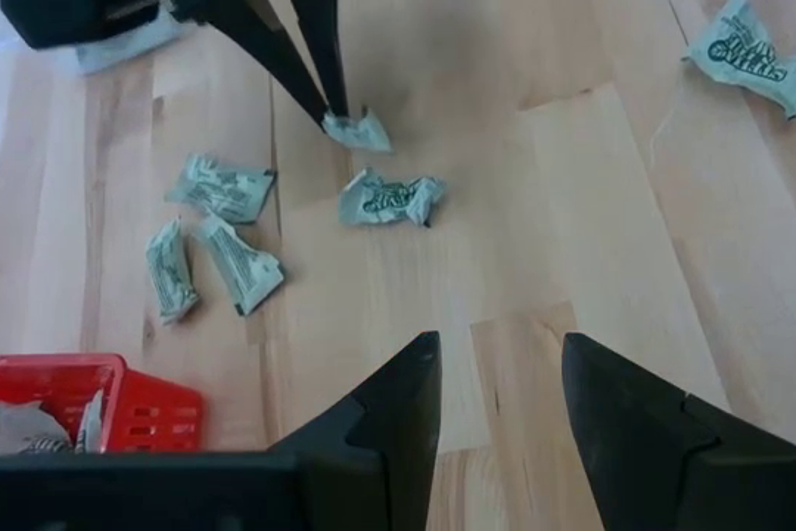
Operator: What 3D move, in the hand's own frame, puts the fingertips on the red basket at (72, 410) (cm)?
Robot: 21.0 centimetres to the left, 9.6 centimetres down, 10.6 centimetres forward
